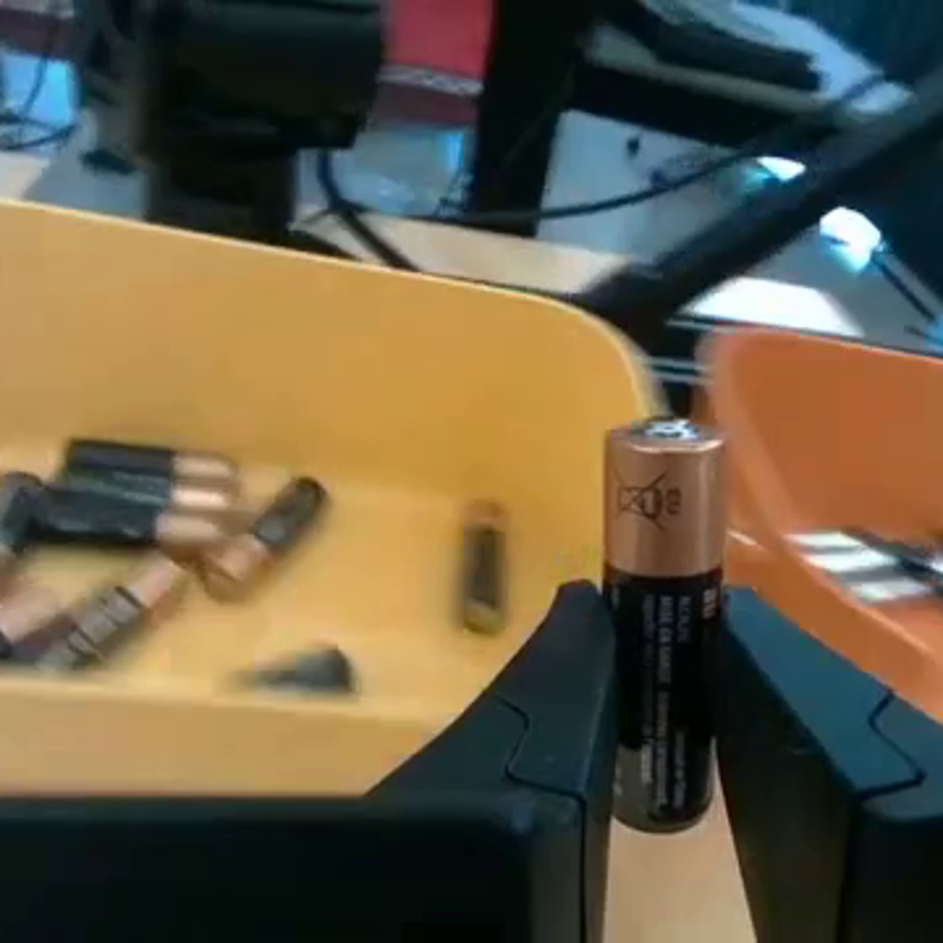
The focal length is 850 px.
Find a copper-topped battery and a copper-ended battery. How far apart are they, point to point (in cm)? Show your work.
Copper-topped battery: pixel (237, 561), depth ≈ 24.8 cm
Copper-ended battery: pixel (669, 514), depth ≈ 9.3 cm
Difference across the image ≈ 11.5 cm
Depth difference = 24.8 - 9.3 = 15.5 cm
Total distance = sqrt(difference across the image^2 + depth difference^2) = sqrt(11.5^2 + 15.5^2) = 19.3 cm
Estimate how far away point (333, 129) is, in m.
0.303
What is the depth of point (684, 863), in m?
0.218
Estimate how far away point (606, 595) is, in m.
0.097
